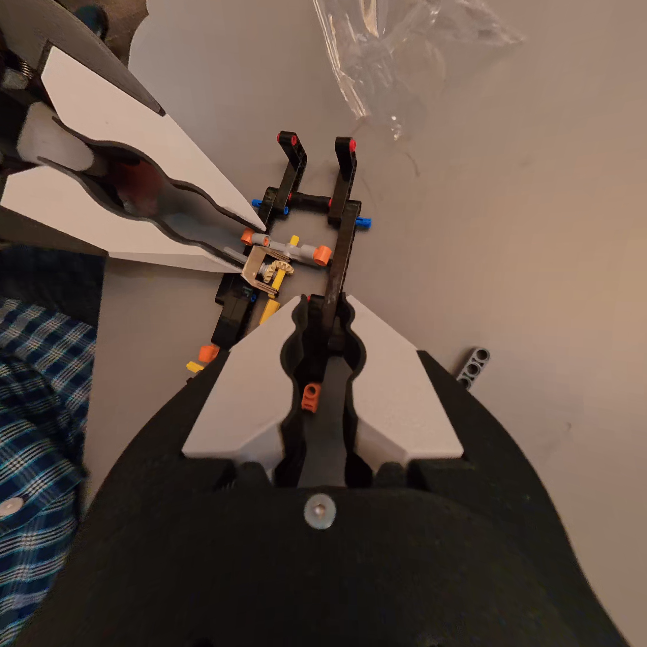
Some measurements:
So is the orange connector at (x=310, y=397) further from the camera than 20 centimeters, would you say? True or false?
false
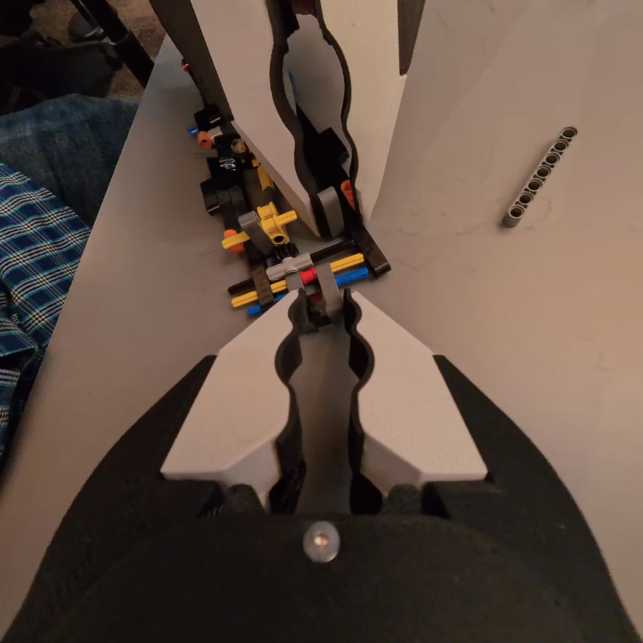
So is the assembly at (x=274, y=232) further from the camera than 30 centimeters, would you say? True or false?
false
